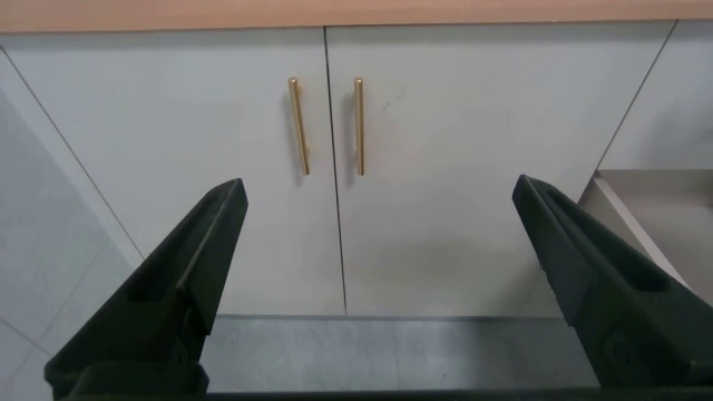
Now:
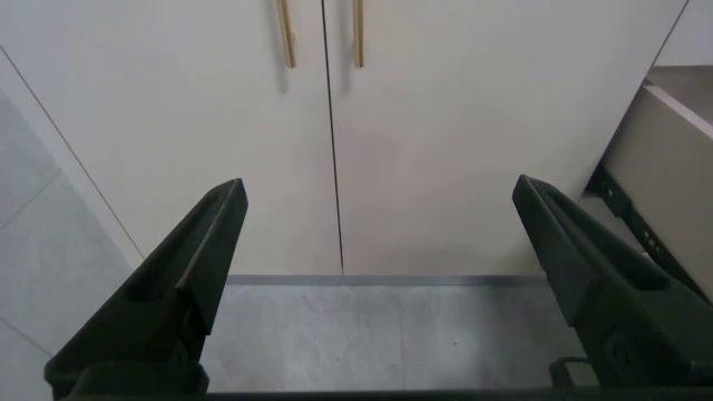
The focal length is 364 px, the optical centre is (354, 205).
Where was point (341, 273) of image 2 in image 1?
[344, 313]
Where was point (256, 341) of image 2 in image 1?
[270, 371]
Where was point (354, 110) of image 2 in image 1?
[357, 197]
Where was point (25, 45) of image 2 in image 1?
[93, 153]
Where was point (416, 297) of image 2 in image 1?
[410, 331]
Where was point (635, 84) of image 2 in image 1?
[588, 179]
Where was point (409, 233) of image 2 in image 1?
[403, 284]
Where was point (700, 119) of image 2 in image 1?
[634, 217]
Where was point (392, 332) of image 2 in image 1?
[389, 364]
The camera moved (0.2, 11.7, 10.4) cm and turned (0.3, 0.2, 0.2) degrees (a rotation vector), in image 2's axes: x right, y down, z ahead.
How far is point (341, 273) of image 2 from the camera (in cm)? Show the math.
In image 1: (344, 313)
Lens distortion: small
With the camera's turn undone = (344, 313) rotated by (-0.3, -0.2, -0.2) degrees = (343, 315)
Parallax in y = 315 - 273 = 42 px
Pixels from centre = 315 - 205 = 110 px
Depth = (focal length * move down - pixels from centre * move ahead) / parallax = (364 * 11.7 - 110 * 10.4) / 42 = (4258.8 - 1144) / 42 = 3114.8 / 42 = 74.2 cm
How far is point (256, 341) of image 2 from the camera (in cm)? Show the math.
In image 1: (270, 371)
Lens distortion: small
With the camera's turn undone = (270, 371) rotated by (-0.3, -0.2, -0.2) degrees = (269, 374)
Parallax in y = 374 - 341 = 33 px
Pixels from centre = 374 - 205 = 169 px
Depth = (focal length * move down - pixels from centre * move ahead) / parallax = (364 * 11.7 - 169 * 10.4) / 33 = (4258.8 - 1757.6) / 33 = 2501.2 / 33 = 75.8 cm
